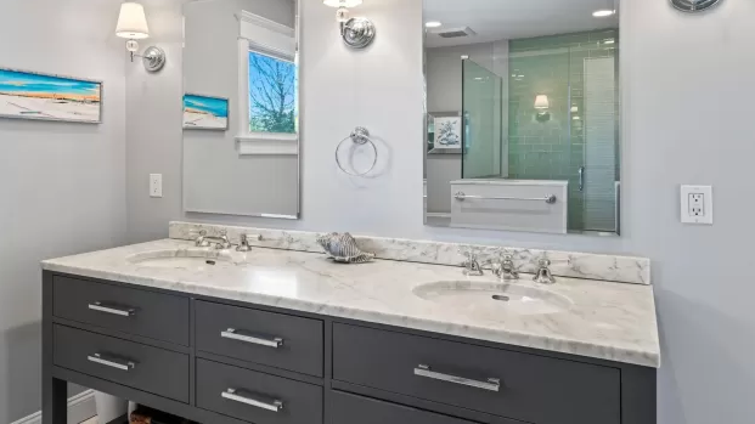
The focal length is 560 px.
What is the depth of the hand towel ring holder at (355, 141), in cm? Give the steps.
Opposite edges: (357, 126), (357, 176)
Real span ~ 19.2 cm
Span in the image = 176 - 126 = 50 px
Depth = focal length * real span / span in the image = 560 * 19.2 / 50 = 215.0 cm
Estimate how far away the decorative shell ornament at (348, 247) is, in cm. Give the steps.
Opposite edges: (317, 238), (373, 256)
Real span ~ 21.4 cm
Span in the image = sqrt((373 - 317)**2 + (256 - 238)**2) = 59 px
Depth = focal length * real span / span in the image = 560 * 21.4 / 59 = 203.1 cm
